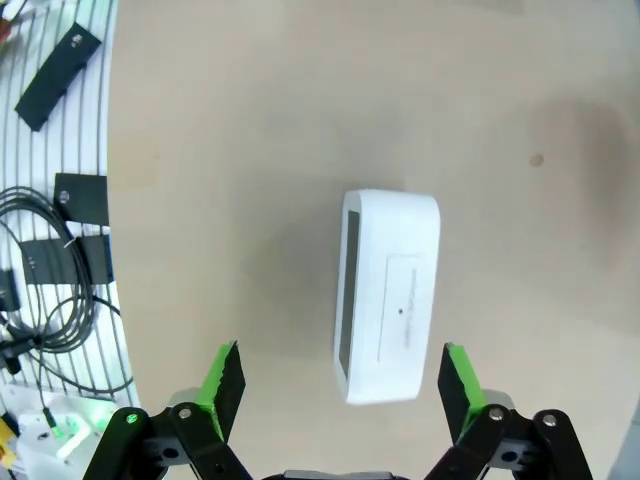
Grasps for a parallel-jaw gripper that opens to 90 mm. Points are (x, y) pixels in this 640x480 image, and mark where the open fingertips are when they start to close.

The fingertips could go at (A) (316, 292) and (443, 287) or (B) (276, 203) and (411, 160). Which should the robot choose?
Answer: A

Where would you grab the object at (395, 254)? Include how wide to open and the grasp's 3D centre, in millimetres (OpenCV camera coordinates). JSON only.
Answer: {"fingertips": [[317, 296], [441, 299]], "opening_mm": 84, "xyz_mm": [40, 33, 232]}

